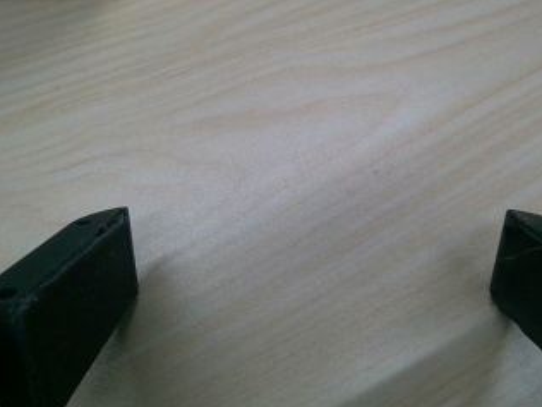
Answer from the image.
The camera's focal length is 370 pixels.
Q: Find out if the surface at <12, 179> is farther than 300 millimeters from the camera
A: Nope.
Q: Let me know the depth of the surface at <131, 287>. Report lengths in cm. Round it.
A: 9 centimeters.
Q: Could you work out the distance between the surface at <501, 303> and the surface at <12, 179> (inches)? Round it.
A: 5 inches.
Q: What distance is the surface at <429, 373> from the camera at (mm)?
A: 85 millimeters.
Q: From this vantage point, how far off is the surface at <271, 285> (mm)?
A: 96 millimeters.
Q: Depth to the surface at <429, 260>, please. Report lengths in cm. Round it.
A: 10 centimeters.
